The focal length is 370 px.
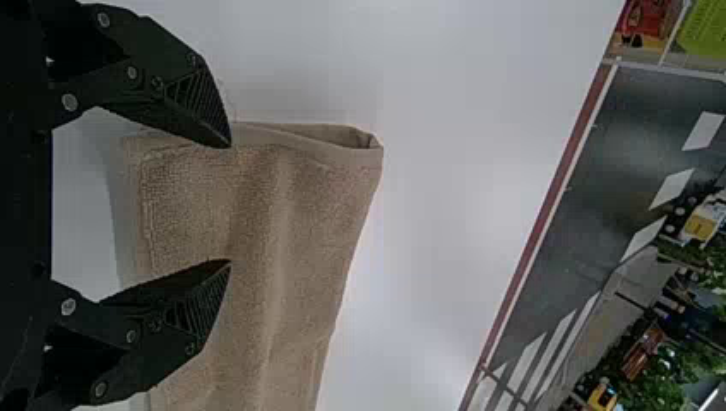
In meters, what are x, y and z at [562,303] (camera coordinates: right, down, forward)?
(2.490, 1.253, 4.604)

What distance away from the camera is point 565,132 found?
51.7cm

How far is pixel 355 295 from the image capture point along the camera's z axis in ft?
1.269

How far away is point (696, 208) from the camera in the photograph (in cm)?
698.4

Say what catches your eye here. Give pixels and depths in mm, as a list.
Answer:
- towel (291,232): 294 mm

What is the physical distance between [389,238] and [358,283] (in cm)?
5.6

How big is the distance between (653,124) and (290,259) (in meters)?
4.656

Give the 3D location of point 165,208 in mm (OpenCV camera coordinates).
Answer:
(-132, 3, 246)

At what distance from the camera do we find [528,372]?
4988 millimetres

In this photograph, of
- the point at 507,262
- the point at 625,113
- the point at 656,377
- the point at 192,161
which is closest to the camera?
the point at 192,161

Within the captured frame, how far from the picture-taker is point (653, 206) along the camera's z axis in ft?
18.252

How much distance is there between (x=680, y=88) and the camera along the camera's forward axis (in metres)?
3.796

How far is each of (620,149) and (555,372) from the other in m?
4.341

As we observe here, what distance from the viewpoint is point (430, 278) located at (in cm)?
46.6

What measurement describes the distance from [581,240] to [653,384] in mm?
7903

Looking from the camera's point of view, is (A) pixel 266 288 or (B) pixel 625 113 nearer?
(A) pixel 266 288

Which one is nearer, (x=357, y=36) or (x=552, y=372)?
(x=357, y=36)

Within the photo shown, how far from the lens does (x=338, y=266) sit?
12.72 inches
